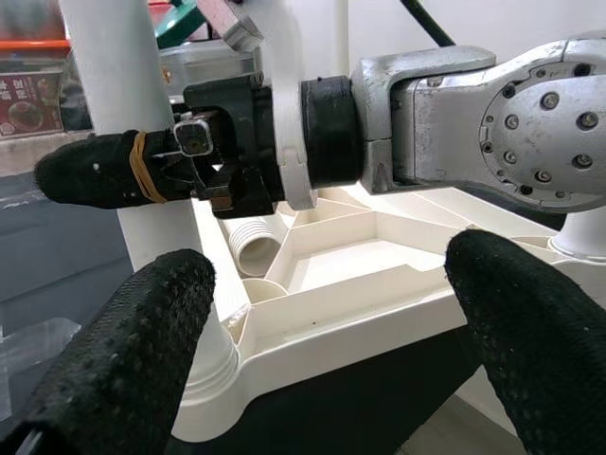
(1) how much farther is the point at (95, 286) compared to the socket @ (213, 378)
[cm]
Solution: 15.5 centimetres
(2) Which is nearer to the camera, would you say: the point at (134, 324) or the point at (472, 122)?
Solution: The point at (134, 324)
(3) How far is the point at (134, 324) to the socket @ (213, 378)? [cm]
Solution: 17.8 centimetres
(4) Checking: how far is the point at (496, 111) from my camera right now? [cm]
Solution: 12.4 centimetres
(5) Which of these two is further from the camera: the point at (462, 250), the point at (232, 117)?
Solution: The point at (232, 117)
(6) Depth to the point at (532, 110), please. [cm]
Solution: 11.9 centimetres
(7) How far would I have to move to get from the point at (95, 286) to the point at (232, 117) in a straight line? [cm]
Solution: 31.8 centimetres
